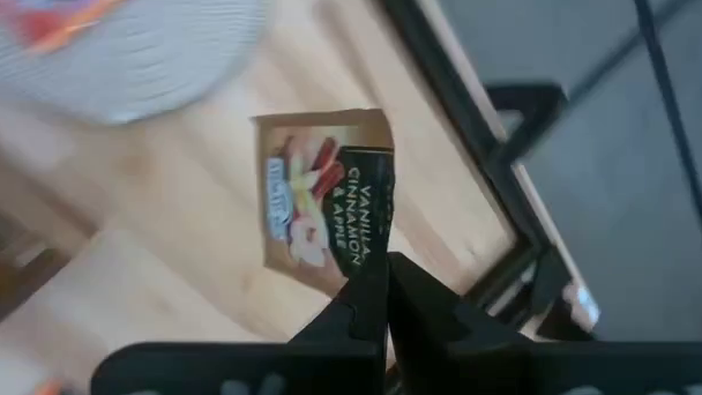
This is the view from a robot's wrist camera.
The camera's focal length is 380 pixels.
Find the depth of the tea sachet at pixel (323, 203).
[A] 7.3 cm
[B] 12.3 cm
B
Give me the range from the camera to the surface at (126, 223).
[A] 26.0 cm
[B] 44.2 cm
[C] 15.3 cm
A
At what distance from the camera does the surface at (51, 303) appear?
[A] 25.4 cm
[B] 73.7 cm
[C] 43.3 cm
A
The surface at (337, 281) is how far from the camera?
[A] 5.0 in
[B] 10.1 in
A
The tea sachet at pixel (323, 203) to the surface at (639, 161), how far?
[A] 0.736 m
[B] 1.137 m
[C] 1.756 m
C
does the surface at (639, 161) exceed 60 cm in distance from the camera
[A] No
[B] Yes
B
